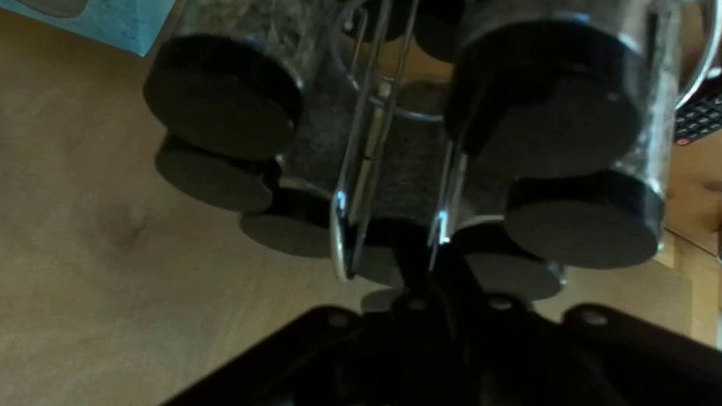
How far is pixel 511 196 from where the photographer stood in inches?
6.48

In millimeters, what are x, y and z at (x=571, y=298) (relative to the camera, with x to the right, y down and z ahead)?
(189, 87, 524)

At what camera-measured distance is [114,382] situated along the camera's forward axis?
0.334 meters

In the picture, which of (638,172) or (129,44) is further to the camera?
(129,44)

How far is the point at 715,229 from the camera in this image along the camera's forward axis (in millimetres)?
574

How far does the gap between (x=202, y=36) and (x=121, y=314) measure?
25.0 cm

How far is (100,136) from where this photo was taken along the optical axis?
359mm

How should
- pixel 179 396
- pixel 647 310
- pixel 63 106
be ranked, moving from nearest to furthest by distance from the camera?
pixel 179 396 < pixel 63 106 < pixel 647 310

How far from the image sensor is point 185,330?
14.17 inches

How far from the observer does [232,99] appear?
15.0 cm

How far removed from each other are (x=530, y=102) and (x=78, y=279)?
307 millimetres

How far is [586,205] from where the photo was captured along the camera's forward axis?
0.153 m

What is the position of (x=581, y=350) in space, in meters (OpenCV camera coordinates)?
(0.040, 0.027, 0.107)

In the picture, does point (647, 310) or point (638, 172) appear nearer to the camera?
point (638, 172)

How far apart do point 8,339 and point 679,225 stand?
1.912ft

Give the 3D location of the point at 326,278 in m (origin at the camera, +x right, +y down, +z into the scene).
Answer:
(-0.025, 0.055, 0.416)

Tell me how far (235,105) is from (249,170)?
3.4 cm

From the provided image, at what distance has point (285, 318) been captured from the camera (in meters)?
0.395

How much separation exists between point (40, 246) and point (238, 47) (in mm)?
251

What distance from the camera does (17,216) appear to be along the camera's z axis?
32.7cm

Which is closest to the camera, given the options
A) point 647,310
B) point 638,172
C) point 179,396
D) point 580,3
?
point 179,396

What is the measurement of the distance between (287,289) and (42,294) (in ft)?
0.510

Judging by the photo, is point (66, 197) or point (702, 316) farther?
point (702, 316)
